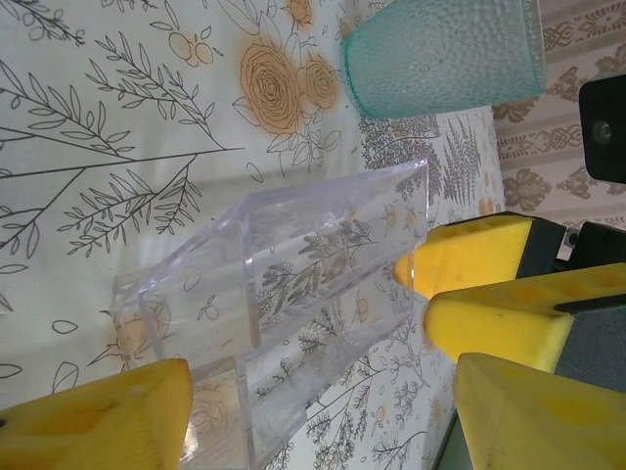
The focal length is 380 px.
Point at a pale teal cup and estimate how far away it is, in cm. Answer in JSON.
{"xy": [446, 49], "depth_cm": 18.2}
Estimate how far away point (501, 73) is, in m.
0.177
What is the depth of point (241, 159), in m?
0.158
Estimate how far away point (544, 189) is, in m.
0.582
